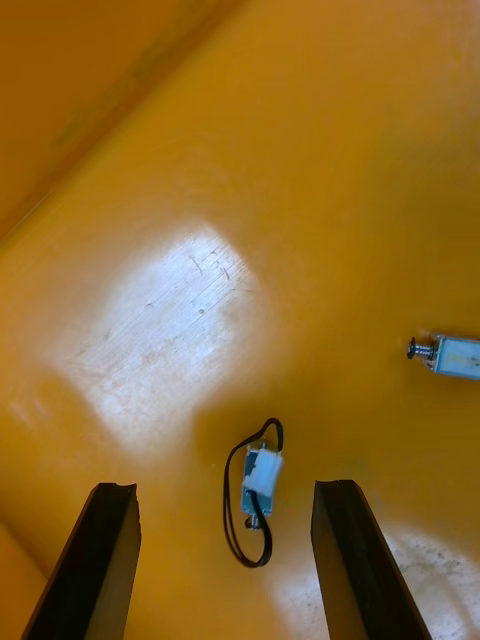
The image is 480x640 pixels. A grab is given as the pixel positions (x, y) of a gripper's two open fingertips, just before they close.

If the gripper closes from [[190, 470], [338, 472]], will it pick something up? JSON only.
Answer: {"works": true}

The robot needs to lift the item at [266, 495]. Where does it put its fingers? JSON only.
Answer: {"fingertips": [[211, 474], [307, 495]]}

